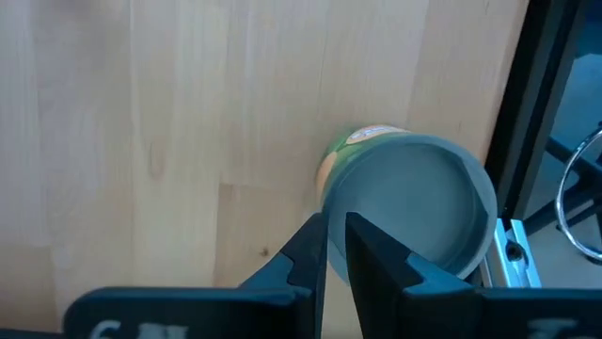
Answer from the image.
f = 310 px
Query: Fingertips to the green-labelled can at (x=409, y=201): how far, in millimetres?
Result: 34
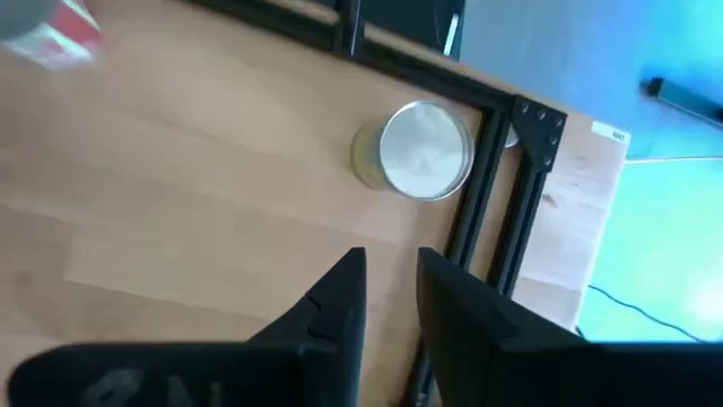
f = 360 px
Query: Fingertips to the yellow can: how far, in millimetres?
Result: 141
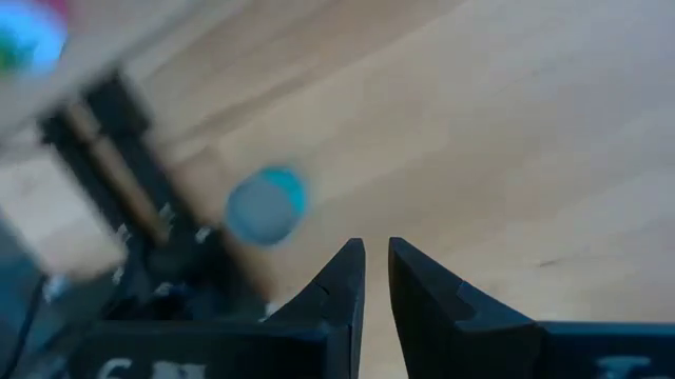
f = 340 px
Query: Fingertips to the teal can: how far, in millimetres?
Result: 201
